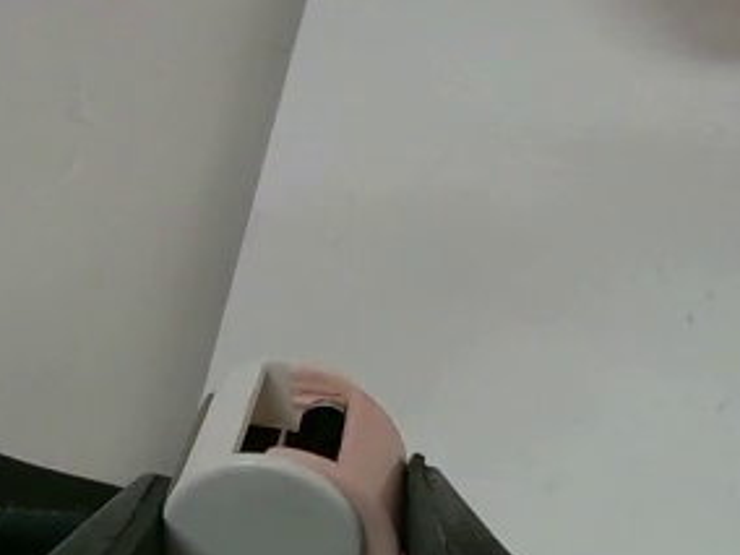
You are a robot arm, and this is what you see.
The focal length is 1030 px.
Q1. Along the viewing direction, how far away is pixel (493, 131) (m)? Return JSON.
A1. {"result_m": 0.52}

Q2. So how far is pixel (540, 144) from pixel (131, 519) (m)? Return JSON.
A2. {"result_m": 0.41}

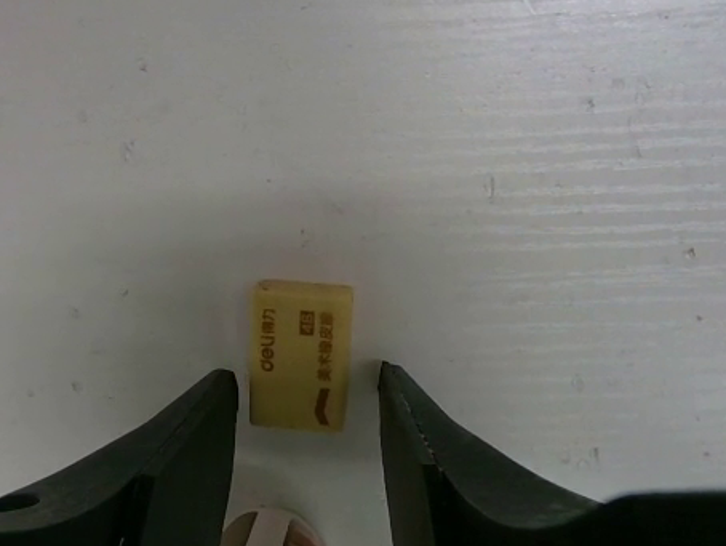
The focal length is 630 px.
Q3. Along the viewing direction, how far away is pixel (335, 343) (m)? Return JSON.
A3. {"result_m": 0.14}

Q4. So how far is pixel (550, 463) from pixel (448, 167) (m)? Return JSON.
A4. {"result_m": 0.07}

